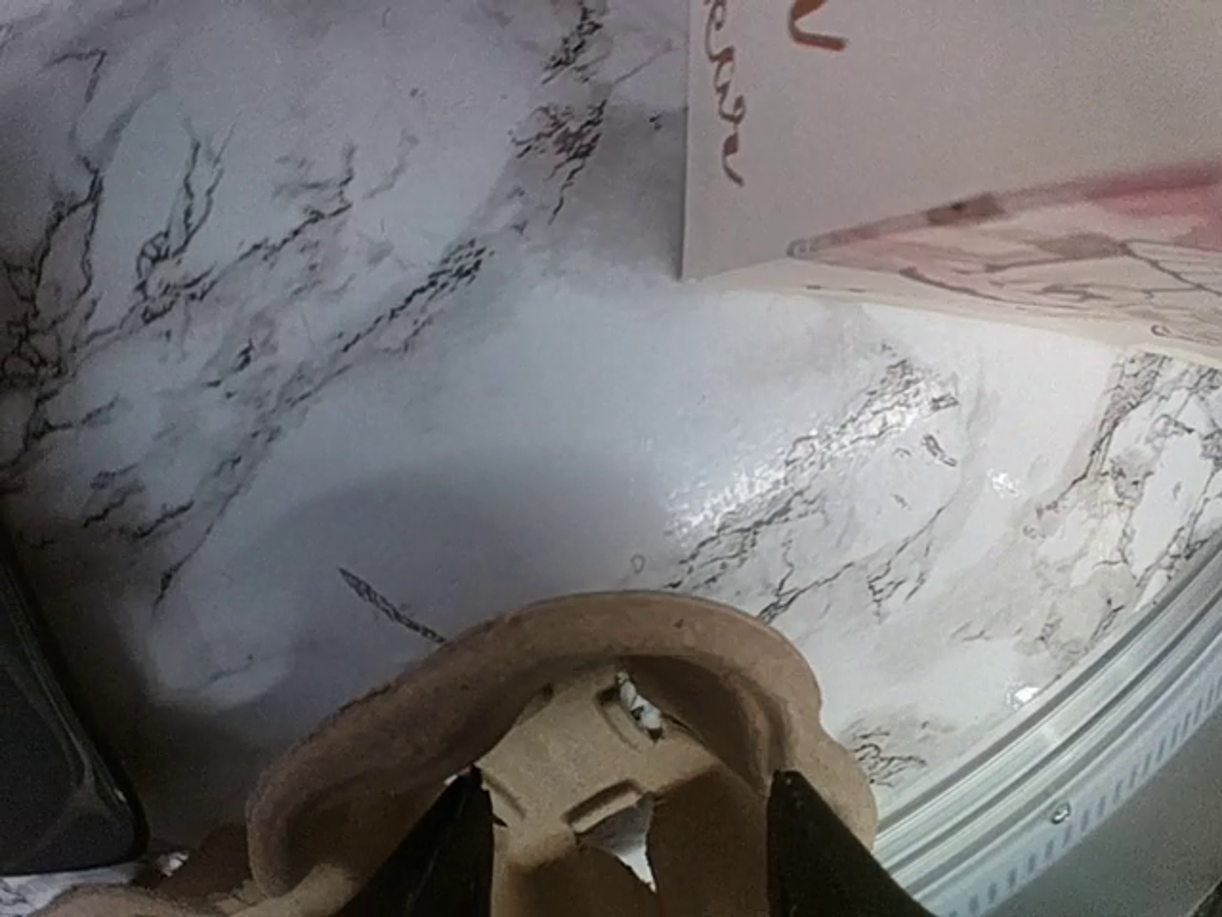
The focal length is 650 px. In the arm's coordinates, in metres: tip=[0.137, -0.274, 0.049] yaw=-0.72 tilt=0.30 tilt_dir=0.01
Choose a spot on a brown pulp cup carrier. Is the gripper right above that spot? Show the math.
Brown pulp cup carrier: at (524, 696)
Where the gripper would land: (587, 684)
Error right in the picture ≈ -0.015 m
Error up in the picture ≈ 0.024 m
Picture right, in the arm's axes = (cos(yaw), sin(yaw)) = (cos(-0.72), sin(-0.72)) = (0.752, -0.659)
Picture up, in the arm's axes = (-sin(yaw), cos(yaw)) = (0.659, 0.752)
Move = error right × picture right + error up × picture up = -0.015 × (0.752, -0.659) + 0.024 × (0.659, 0.752) = (0.005, 0.028) m
Goal = tip + move = (0.137, -0.274) + (0.005, 0.028) = (0.142, -0.246) m
Length of the move = √(0.005² + 0.028²) = 0.028 m
Lined up (within 0.02 m)? 0.028 ≥ 0.02, so no
